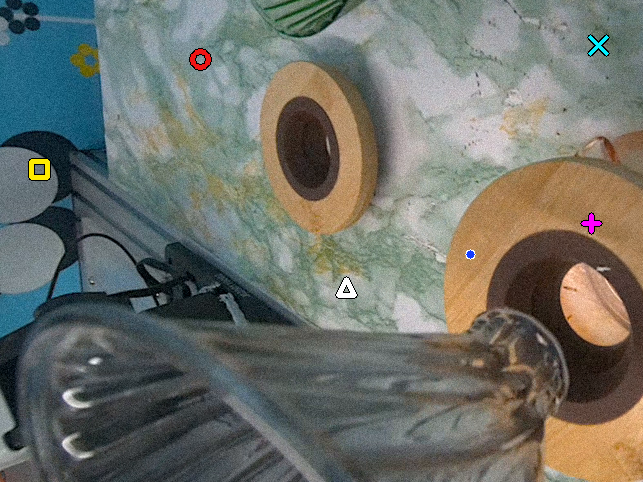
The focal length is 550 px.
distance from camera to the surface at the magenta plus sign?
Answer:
About 14.4 cm from the camera.
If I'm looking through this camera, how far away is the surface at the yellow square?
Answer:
About 73.6 cm.
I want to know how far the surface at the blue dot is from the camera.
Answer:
Looks like 18.2 cm.
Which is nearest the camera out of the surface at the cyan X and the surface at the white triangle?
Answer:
I'd say the surface at the cyan X.
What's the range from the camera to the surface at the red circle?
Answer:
49.6 cm or so.
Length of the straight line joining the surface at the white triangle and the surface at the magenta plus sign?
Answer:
I'd say 27.5 cm.
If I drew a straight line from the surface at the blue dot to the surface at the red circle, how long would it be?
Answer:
~36.9 cm
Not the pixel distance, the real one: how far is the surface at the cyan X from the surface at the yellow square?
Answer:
Straight line: 64.9 cm.
